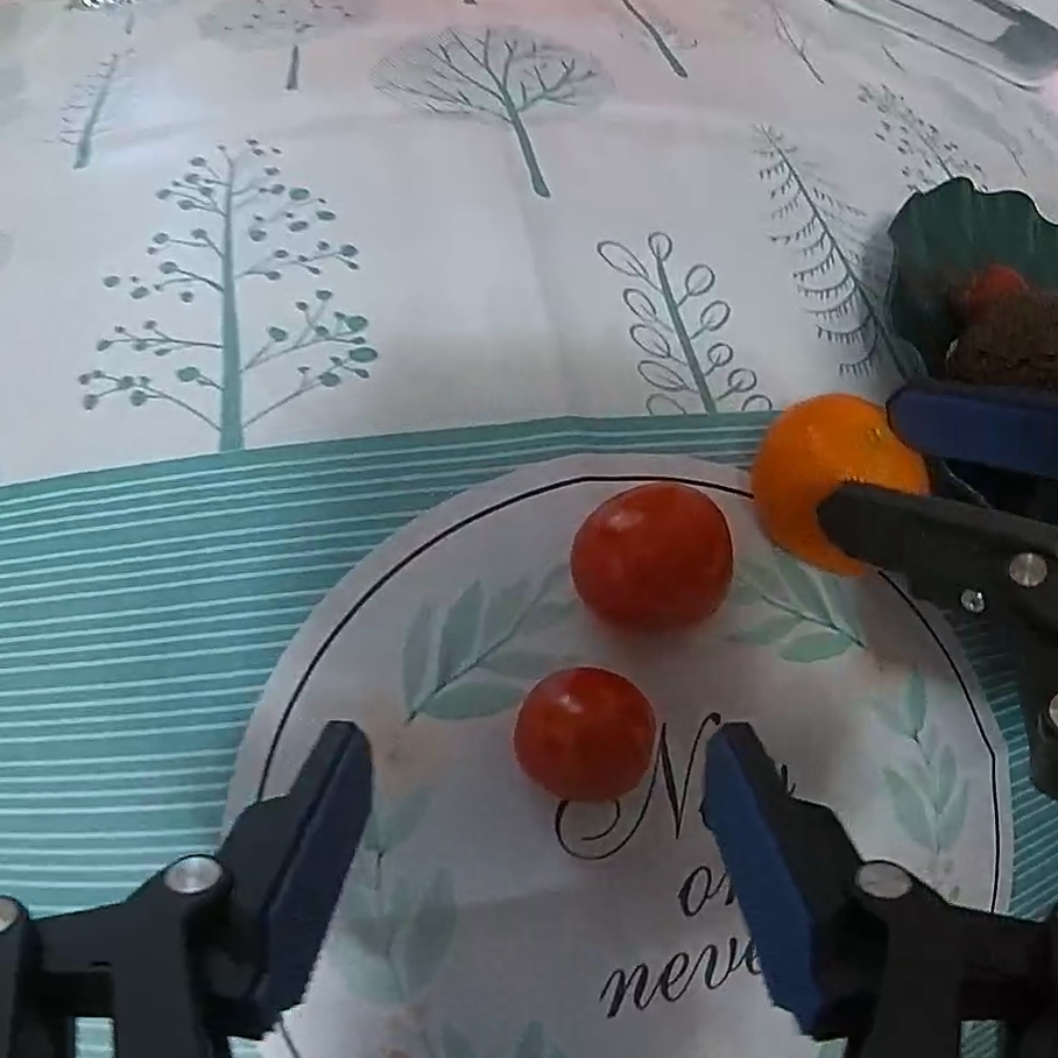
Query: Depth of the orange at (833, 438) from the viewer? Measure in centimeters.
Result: roughly 15.4 centimeters
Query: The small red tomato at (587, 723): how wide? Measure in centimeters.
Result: roughly 2.7 centimeters
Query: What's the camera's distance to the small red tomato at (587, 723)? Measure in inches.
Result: roughly 5.2 inches
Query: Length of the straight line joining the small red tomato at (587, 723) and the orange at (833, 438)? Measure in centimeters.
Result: roughly 8.6 centimeters
